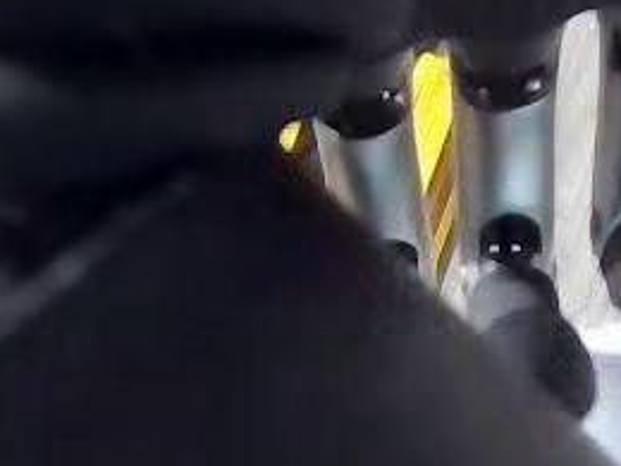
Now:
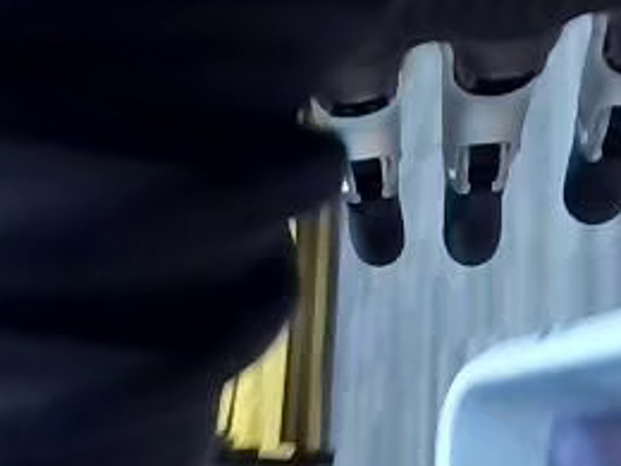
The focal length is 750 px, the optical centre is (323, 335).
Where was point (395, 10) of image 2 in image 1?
on the gripper
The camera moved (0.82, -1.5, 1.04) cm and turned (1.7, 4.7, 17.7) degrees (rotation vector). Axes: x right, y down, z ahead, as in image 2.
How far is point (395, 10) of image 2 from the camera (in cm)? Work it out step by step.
Same point in image 1: it moves with the camera, so can't triangulate
Estimated depth ≈ 7.4 cm
